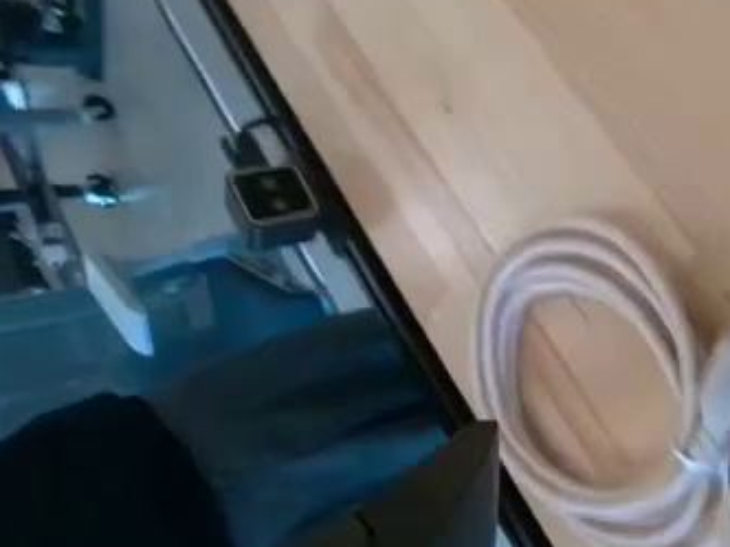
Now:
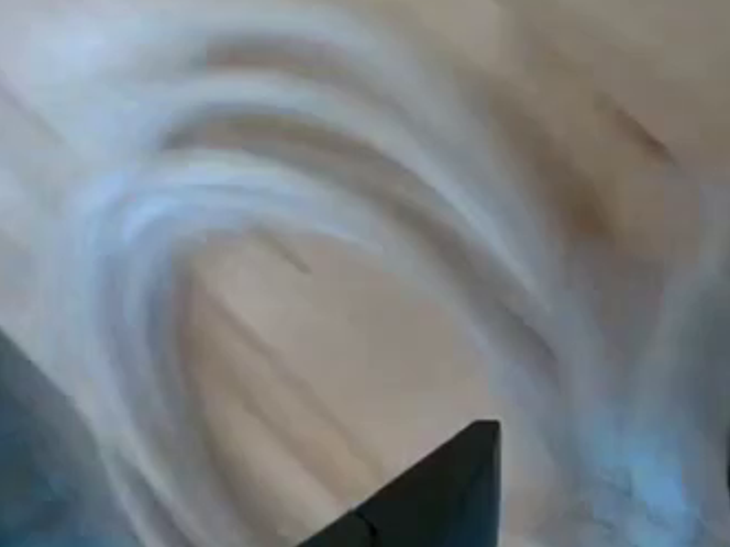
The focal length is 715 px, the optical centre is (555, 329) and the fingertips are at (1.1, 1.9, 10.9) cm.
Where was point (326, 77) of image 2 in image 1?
[602, 243]
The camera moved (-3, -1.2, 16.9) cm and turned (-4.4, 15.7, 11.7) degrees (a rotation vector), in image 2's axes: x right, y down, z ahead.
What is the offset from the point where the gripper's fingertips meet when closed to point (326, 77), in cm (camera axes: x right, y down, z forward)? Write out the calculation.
In image 1: (602, 243)
Lens distortion: small
Without the rotation = (602, 243) rotated by (4.4, -15.7, -11.7) degrees = (379, 196)
Disparity in y = 196 − 77 = 119 px
Pixels from centre = 196 − 329 = -133 px
Depth = (focal length × move down − pixels from centre × move ahead) ÷ disparity = (715 × (-1.2) − (-133) × 16.9) ÷ 119 = (-858 − (-2247.7)) ÷ 119 = 1389.7 ÷ 119 = 11.7 cm
Right of the camera = (x − centre x) × depth ÷ focal length = (326 − 555) × 11.7 ÷ 715 = -3.7 cm
Down from the camera = (y − centre y) × depth ÷ focal length = (77 − 329) × 11.7 ÷ 715 = -4.1 cm
From the fingertips = (right, down, depth) − fingertips = (-3.7, -4.1, 11.7) − (1.1, 1.9, 10.9) = (-4.8, -6.0, 0.8) cm
Between the fingers? no
